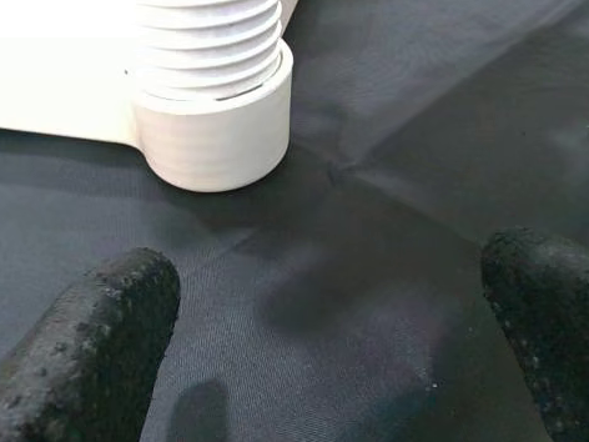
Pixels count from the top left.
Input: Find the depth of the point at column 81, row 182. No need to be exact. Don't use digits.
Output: Seven inches
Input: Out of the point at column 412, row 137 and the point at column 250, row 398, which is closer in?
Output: The point at column 250, row 398
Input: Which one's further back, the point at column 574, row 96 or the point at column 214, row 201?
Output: The point at column 574, row 96
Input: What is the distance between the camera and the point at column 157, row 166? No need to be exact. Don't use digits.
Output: Seven inches
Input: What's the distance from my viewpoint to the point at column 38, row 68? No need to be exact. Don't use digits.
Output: Seven inches
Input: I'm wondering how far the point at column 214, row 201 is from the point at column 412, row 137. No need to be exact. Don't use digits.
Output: Three inches
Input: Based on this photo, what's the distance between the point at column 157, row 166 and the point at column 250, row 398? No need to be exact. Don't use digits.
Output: Three inches
